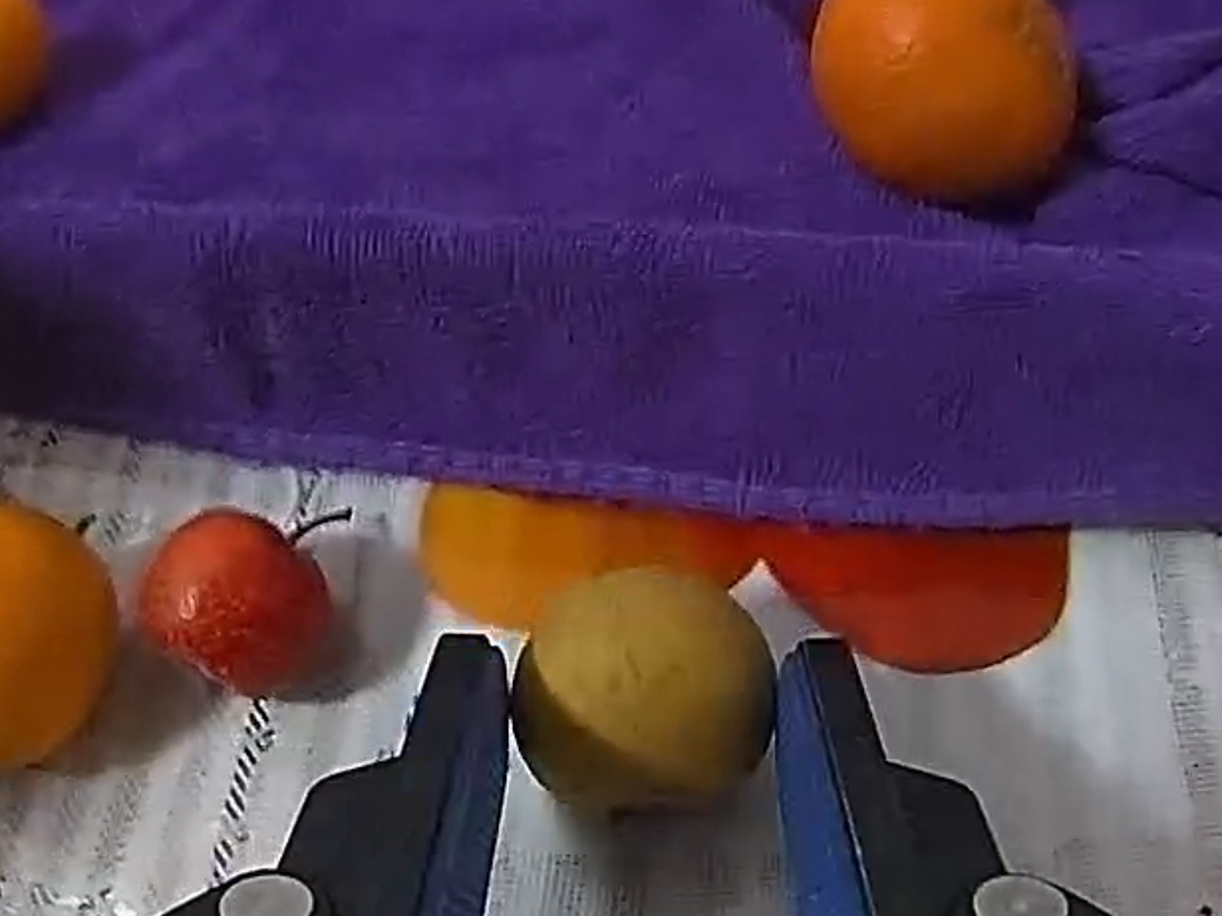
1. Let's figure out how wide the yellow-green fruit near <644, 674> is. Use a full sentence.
The yellow-green fruit near <644, 674> measures 2.4 cm across.
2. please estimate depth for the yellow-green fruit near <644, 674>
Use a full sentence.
Seen from the camera, the yellow-green fruit near <644, 674> lies at a depth of 10.7 cm.
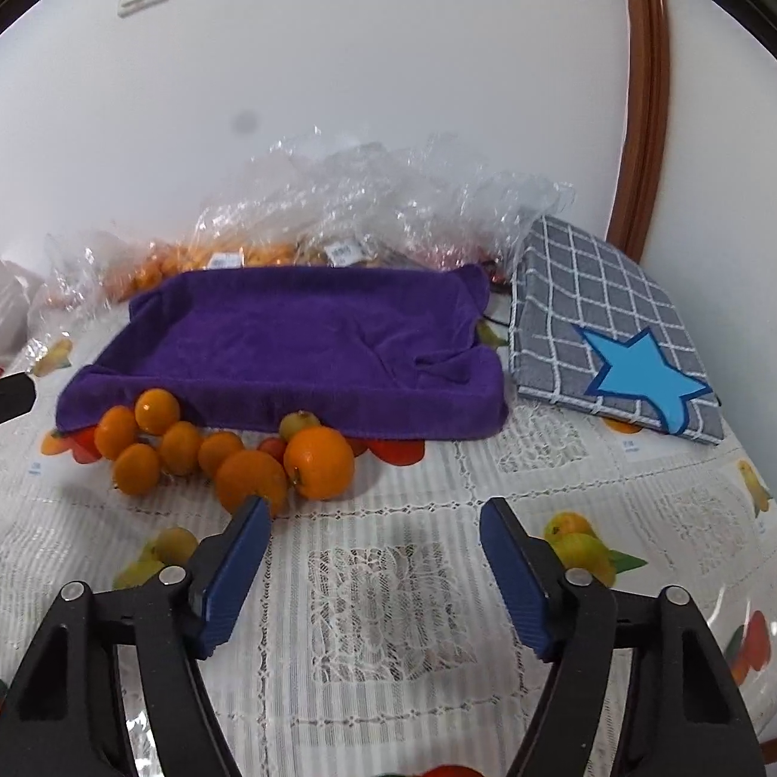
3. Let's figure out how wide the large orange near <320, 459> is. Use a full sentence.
The large orange near <320, 459> measures 4.0 cm across.
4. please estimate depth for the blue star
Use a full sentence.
Seen from the camera, the blue star lies at a depth of 28.7 cm.
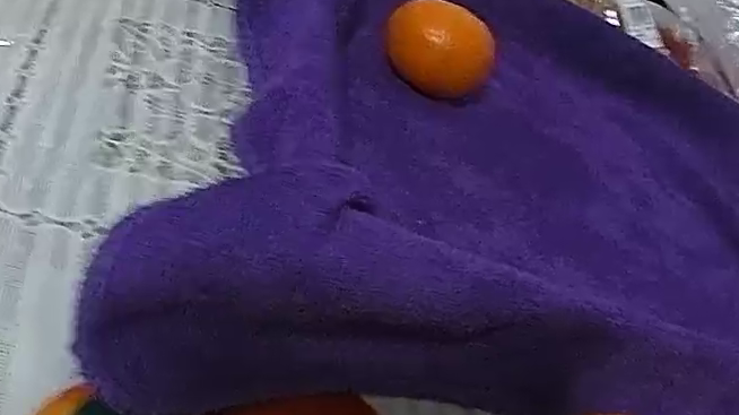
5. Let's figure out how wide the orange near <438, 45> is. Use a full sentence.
The orange near <438, 45> measures 4.2 cm across.
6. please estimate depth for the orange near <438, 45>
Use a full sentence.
Seen from the camera, the orange near <438, 45> lies at a depth of 23.4 cm.
